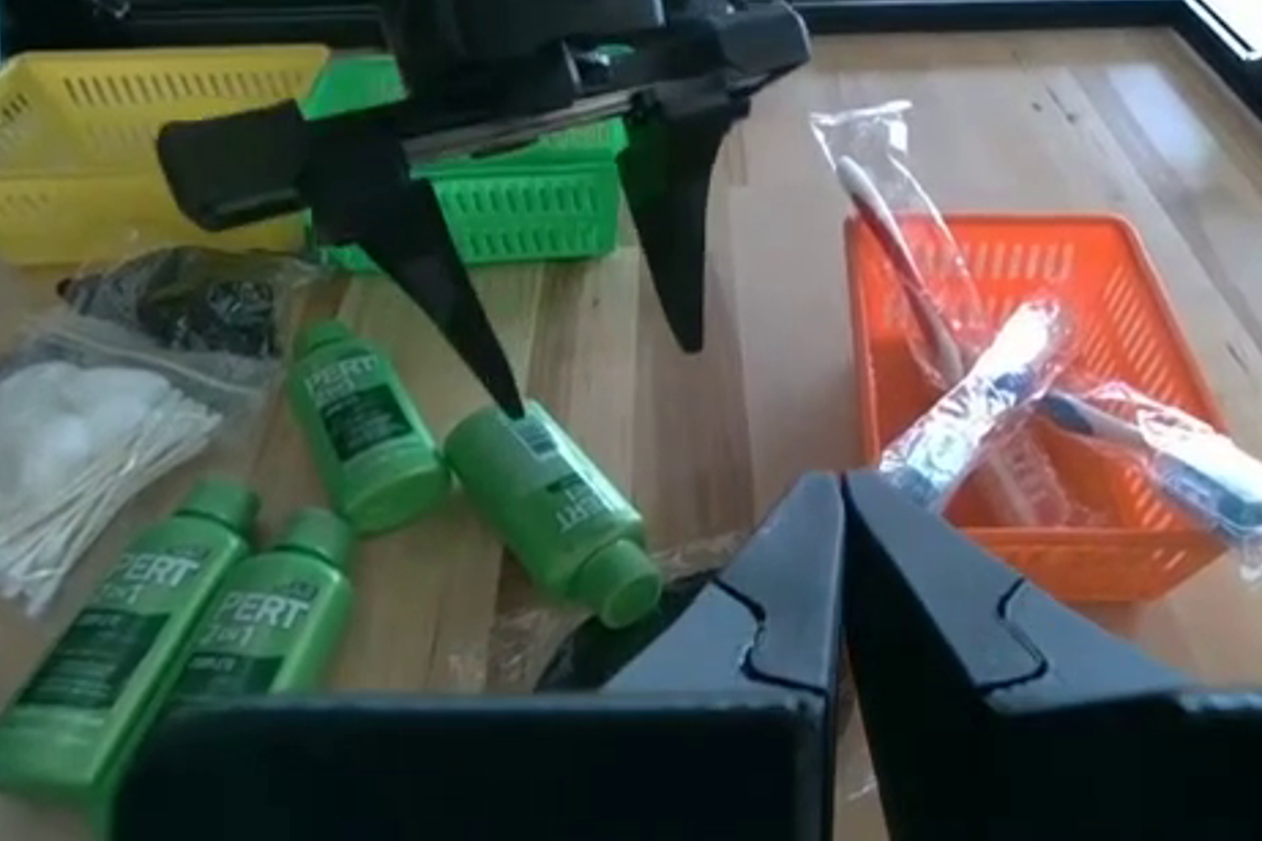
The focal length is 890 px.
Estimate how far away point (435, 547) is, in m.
0.298
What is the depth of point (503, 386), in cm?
25.4
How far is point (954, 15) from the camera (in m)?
0.588
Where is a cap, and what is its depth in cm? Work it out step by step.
Pixel: (618, 580)
Endpoints: (590, 557), (646, 613)
Apparent span = √((646 - 590)² + (613 - 557)²) = 79 px
Physical span ≈ 2.4 cm
Distance from the camera = focal length · physical span / apparent span = 890 · 2.4 / 79 = 27.0 cm
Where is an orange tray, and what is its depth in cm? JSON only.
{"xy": [1072, 258], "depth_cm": 35.1}
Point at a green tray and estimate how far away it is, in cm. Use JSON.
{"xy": [534, 197], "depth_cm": 37.8}
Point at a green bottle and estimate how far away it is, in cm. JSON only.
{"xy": [53, 749], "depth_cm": 22.7}
